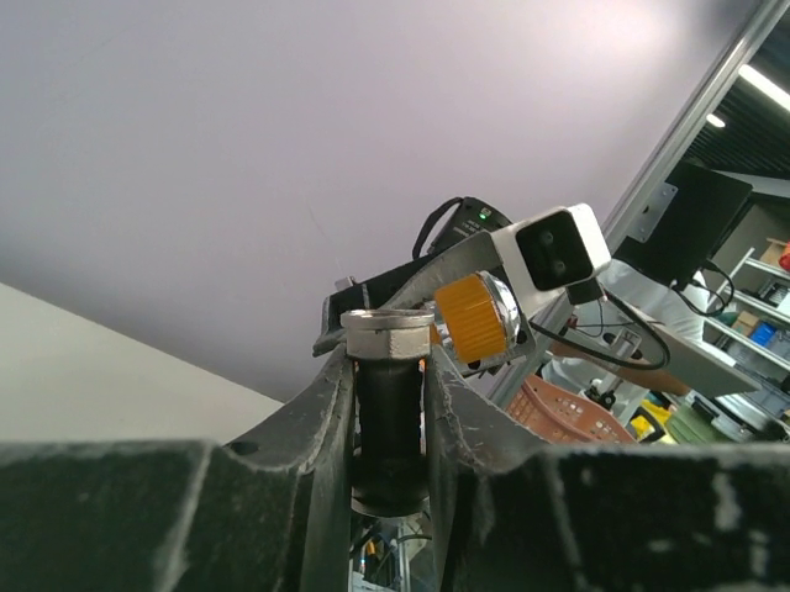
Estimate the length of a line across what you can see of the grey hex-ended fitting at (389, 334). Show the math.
True size: about 2.1 cm
Edge pixels: (347, 334), (428, 334)
Size in pixels = 428 - 347 = 81 px
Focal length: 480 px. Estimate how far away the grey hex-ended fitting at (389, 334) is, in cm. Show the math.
Depth = focal length * true size / size in pixels = 480 * 2.1 / 81 = 12.4 cm
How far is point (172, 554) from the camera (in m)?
0.031
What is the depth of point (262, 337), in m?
0.834
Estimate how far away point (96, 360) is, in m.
0.675
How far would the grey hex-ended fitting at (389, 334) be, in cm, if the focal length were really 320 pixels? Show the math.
Depth = focal length * true size / size in pixels = 320 * 2.1 / 81 = 8.3 cm
